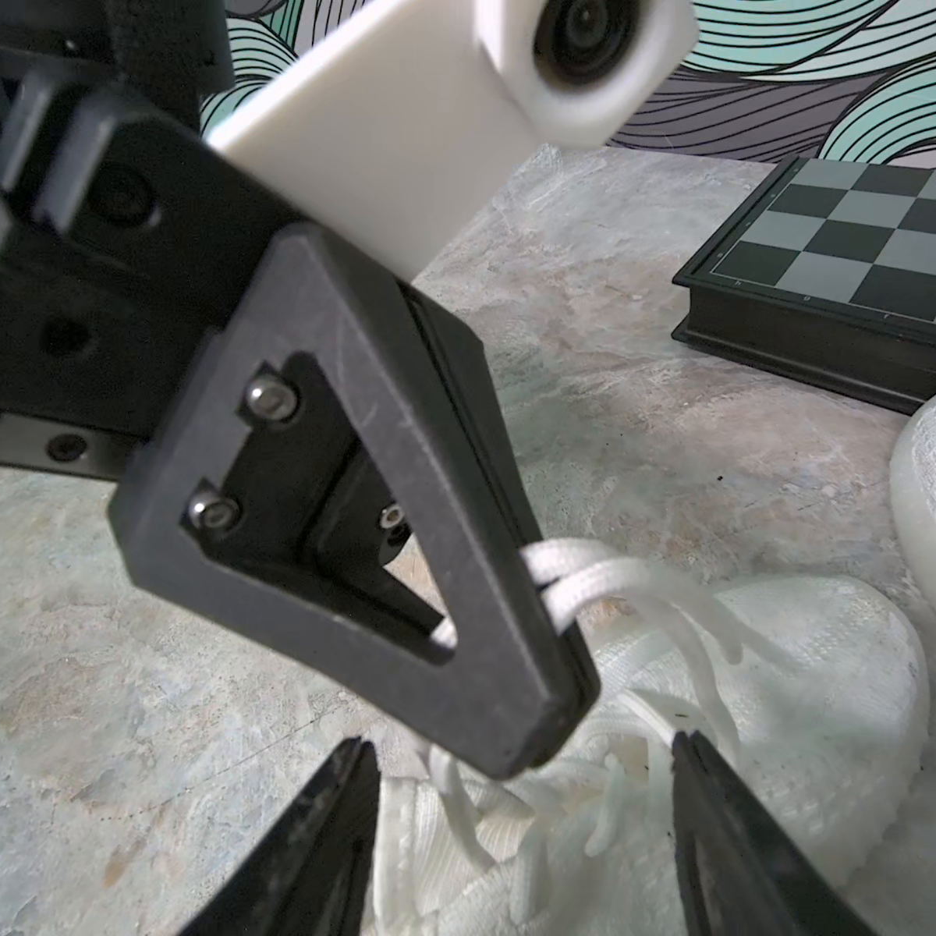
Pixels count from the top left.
My camera shows the black-and-grey folding chessboard seen at (891,284); should I move up or down in this frame to point straight at it?
up
In this picture, the black-and-grey folding chessboard seen at (891,284) is left of the gripper or right?
right
